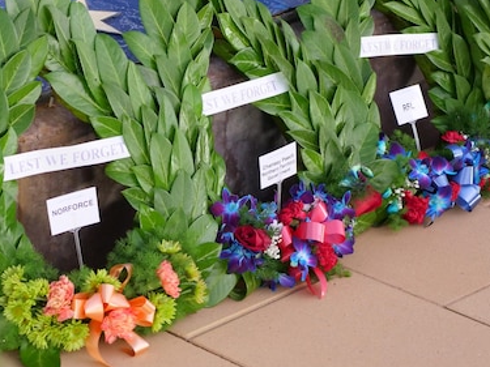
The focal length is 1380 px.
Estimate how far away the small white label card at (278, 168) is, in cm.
342.6
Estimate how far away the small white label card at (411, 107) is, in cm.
378.9
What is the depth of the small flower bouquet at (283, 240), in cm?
330.5
